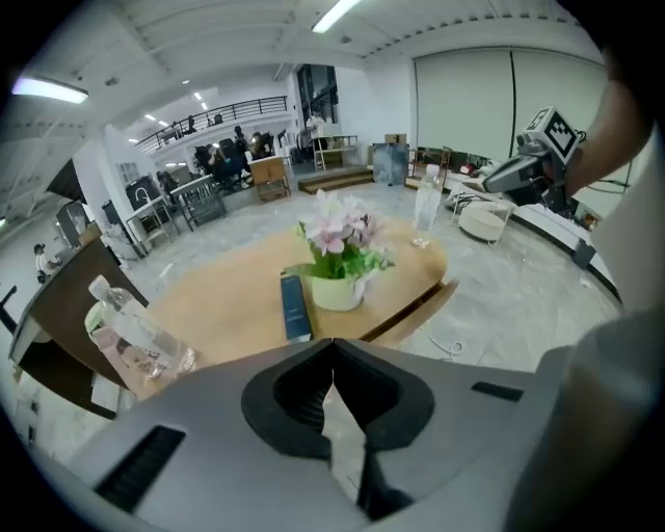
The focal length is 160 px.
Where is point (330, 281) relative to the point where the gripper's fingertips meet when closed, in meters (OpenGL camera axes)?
(-0.007, 0.026, -0.139)

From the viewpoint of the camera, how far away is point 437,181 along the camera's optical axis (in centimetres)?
32.2

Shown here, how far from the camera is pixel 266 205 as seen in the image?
2.53m

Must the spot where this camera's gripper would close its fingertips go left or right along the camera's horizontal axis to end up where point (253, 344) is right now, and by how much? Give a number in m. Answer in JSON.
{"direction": "left", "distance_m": 0.150}

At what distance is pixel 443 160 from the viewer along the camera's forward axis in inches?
78.57

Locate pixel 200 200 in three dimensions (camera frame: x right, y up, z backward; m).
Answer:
(-2.398, 1.179, -2.266)

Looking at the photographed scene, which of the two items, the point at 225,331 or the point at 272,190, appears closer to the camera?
the point at 225,331

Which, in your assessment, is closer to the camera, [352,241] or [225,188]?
[352,241]

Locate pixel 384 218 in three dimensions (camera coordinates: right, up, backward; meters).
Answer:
(0.212, 0.177, -0.579)

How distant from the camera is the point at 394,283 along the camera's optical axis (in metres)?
0.33

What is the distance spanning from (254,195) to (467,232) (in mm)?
3358

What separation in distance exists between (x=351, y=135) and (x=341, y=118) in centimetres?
78.1

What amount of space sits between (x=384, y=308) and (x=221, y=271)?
1.542 ft

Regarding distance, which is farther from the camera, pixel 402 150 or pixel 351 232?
pixel 402 150

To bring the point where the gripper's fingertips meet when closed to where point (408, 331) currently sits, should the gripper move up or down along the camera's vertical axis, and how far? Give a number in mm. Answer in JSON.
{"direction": "down", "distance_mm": 76}

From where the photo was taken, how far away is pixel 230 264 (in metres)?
0.46

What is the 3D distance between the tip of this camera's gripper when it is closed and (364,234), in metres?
0.14

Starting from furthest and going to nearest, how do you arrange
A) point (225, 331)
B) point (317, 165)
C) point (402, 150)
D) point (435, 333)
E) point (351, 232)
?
1. point (317, 165)
2. point (402, 150)
3. point (435, 333)
4. point (225, 331)
5. point (351, 232)

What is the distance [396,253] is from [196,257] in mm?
2008

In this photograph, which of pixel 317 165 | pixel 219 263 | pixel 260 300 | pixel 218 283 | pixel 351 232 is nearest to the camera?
pixel 351 232

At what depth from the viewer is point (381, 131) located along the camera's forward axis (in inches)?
107.95

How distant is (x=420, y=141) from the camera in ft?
7.69

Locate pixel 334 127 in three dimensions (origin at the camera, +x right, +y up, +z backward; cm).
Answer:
(7.6, 300.7, -279.0)

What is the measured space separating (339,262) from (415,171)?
3.34 metres

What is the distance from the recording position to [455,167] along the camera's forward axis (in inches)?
80.45

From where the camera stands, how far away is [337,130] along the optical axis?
284.5cm

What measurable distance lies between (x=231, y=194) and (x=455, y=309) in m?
3.50
